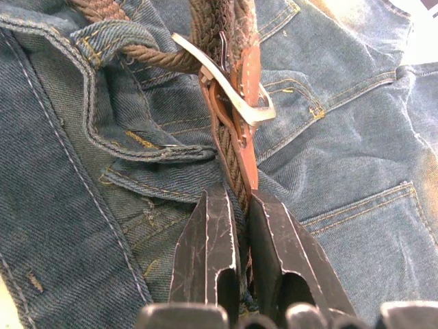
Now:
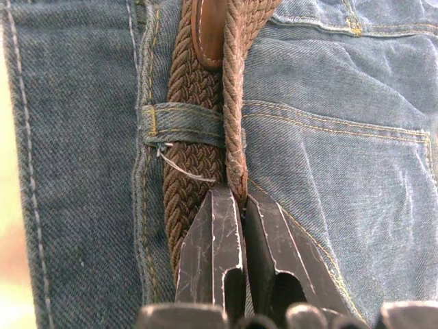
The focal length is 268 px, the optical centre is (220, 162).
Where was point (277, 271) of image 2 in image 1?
on the gripper
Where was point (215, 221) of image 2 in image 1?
on the gripper
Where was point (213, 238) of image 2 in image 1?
on the gripper
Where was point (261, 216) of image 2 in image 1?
on the gripper
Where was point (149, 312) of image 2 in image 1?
on the gripper
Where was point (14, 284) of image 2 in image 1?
out of view
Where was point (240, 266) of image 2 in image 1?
on the gripper
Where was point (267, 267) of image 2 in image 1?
on the gripper
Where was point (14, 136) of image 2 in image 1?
out of view
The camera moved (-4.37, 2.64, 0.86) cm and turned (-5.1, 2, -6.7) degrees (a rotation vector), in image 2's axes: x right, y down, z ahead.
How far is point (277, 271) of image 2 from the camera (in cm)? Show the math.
Same point in image 1: it moves with the camera, so can't triangulate
Depth by eye ≈ 5.8 cm
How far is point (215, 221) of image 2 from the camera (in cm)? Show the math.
Same point in image 1: it moves with the camera, so can't triangulate
Depth by eye ≈ 7.1 cm
